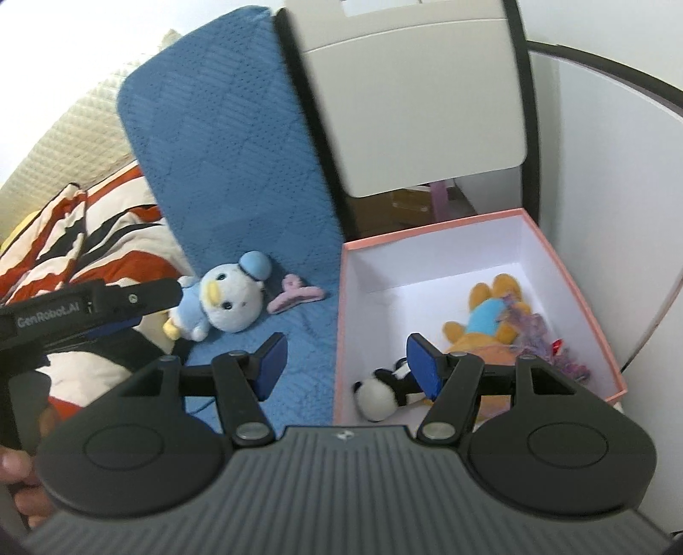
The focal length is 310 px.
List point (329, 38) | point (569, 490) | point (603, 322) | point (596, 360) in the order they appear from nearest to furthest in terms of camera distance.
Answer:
point (569, 490) < point (596, 360) < point (329, 38) < point (603, 322)

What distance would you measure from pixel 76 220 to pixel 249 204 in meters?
0.813

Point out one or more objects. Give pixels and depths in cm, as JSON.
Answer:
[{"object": "white curved panel", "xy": [598, 192], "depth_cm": 37.5}, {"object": "duck", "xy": [218, 299], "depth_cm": 53.7}, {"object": "orange plush", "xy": [487, 320], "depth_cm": 37.7}]

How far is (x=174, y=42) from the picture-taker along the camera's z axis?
0.360m

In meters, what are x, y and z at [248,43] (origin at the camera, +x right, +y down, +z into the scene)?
(-0.140, -0.326, 0.361)

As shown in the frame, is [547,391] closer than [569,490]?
No

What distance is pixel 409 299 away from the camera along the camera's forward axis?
1.742 ft

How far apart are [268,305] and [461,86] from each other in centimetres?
51.4

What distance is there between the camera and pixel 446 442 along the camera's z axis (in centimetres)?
5.4

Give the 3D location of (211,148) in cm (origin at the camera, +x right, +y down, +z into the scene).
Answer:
(-22.4, -20.1, 47.2)

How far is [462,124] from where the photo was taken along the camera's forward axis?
40.7cm

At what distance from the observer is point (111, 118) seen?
2.833 feet

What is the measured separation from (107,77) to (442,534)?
136.4 centimetres

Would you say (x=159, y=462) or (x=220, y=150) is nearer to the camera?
(x=159, y=462)

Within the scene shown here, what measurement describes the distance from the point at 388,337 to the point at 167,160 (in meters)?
0.492

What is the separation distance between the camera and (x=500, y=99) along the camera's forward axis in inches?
14.90

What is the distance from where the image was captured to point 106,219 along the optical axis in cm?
76.1

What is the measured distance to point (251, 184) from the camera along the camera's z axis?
0.506 meters
